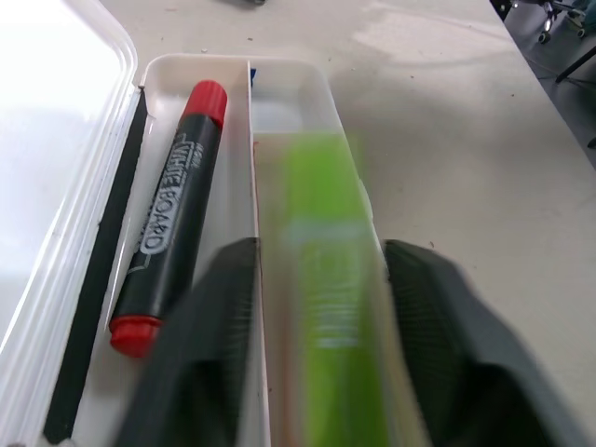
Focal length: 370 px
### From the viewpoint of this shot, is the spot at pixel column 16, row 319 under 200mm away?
Yes

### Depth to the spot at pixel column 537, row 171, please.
It's 18.2cm away.

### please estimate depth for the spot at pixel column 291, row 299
Around 9.8cm.

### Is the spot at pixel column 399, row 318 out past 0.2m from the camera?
No

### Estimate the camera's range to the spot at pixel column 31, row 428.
7.7cm from the camera.

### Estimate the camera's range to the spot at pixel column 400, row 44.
Maybe 25.3cm.

